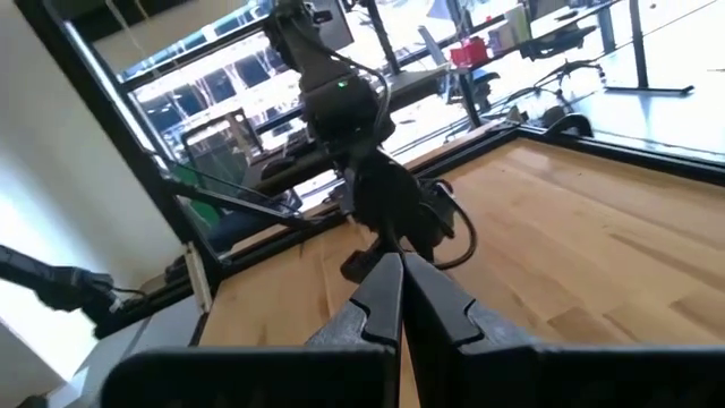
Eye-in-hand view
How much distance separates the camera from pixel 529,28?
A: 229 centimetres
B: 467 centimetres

A

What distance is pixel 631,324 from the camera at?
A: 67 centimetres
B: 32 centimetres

B

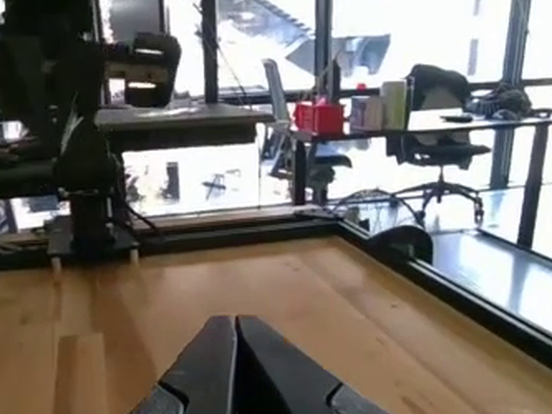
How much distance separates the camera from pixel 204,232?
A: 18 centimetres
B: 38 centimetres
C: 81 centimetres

C

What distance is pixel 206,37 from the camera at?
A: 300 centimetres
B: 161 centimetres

B

